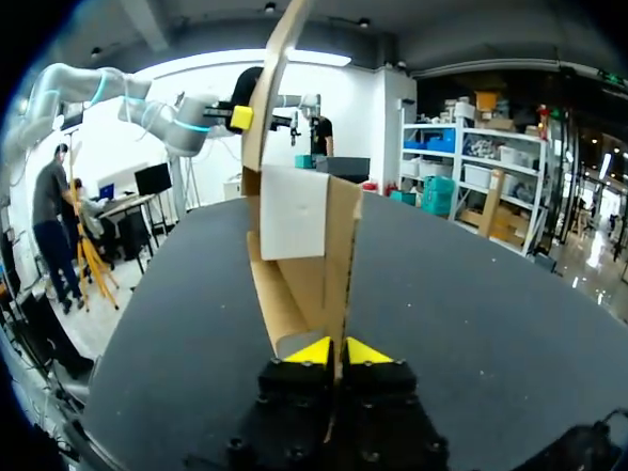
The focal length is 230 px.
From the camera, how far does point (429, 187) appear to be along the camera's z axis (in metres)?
2.454

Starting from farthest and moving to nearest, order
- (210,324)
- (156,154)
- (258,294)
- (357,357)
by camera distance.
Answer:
(156,154), (258,294), (210,324), (357,357)

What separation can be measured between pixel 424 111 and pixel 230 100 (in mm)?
3887

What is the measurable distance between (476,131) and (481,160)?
358mm

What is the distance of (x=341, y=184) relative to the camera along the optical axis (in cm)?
9.9

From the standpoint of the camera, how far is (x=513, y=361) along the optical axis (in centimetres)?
11.8

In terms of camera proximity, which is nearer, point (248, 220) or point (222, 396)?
point (222, 396)

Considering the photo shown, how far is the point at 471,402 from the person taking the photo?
9.9cm

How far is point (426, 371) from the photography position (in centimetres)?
13.8

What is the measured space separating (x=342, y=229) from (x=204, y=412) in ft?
0.518

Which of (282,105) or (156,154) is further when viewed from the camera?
(156,154)

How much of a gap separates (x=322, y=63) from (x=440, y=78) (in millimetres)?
1937

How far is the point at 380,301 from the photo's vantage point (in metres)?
0.232

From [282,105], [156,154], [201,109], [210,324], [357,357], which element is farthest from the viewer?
[156,154]

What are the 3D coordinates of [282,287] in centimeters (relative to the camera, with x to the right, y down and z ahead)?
(-3.9, 6.3, 26.3)

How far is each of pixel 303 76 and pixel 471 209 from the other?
121.97 inches

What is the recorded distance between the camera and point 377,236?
0.420 metres

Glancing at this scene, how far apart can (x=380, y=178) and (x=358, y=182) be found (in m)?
2.321

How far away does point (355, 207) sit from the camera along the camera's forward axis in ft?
0.290

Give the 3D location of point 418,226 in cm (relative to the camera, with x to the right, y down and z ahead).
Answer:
(23.9, -2.2, 47.7)

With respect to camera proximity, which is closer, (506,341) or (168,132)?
(506,341)

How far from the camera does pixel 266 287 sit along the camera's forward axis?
263 millimetres

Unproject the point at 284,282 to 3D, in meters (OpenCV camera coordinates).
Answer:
(-0.037, 0.058, 0.274)
